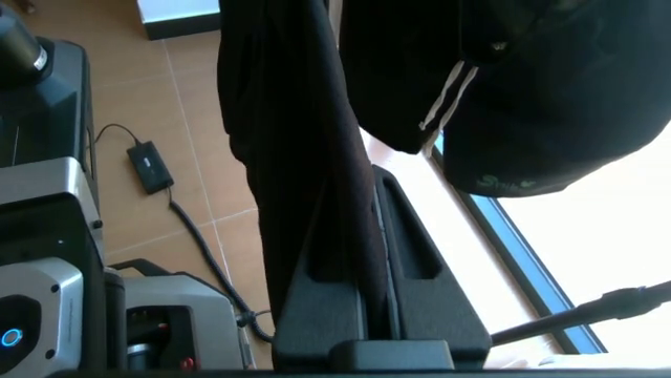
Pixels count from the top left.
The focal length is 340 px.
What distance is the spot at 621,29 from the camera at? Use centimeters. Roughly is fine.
43 centimeters
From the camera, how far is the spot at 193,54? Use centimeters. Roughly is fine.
167 centimeters
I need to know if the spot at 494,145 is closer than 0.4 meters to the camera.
No
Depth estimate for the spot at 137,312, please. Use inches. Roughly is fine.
32 inches
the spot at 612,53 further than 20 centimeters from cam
Yes
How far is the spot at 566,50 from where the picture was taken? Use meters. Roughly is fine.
0.45 meters
